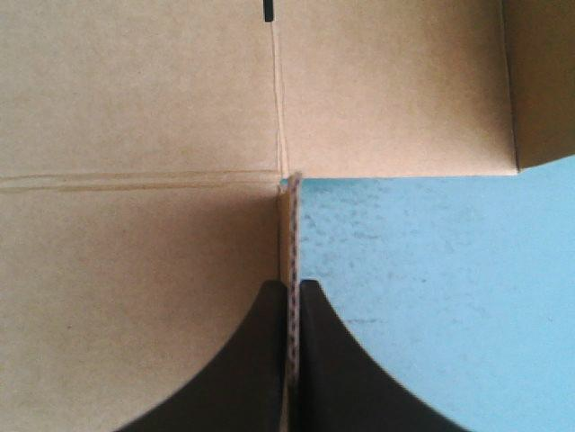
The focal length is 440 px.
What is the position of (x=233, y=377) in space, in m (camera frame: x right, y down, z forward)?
(-0.009, 0.030, 0.074)

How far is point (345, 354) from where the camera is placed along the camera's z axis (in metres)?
0.083

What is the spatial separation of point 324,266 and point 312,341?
15.1 centimetres

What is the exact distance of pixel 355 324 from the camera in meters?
0.242

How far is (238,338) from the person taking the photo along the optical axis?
0.088m

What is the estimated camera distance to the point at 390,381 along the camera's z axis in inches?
2.94

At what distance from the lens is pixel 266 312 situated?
98 millimetres

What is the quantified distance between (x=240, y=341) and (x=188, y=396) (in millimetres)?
20

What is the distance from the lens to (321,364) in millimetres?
79

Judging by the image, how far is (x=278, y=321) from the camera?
9.6 cm

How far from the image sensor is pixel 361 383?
73 mm

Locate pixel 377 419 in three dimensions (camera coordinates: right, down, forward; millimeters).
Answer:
(13, 31, 62)

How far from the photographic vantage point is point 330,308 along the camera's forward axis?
0.100 meters

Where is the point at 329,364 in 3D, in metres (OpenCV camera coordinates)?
(0.008, 0.030, 0.079)
